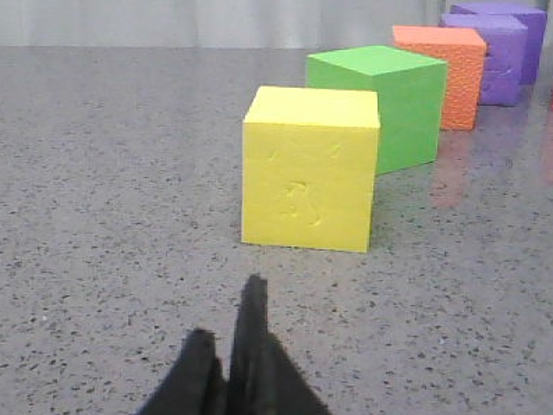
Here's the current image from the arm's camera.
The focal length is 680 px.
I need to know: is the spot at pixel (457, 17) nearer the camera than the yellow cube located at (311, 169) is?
No.

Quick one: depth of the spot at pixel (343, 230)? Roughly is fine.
32 centimetres.

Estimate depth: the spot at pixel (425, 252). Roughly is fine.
33 centimetres.

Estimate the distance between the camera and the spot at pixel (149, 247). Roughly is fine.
32 centimetres.

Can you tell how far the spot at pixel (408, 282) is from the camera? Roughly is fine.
30 centimetres.

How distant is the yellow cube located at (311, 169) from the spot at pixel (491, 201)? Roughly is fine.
13 centimetres.

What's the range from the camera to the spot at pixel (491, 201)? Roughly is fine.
38 centimetres.

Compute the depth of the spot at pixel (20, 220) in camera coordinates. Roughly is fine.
34 centimetres.

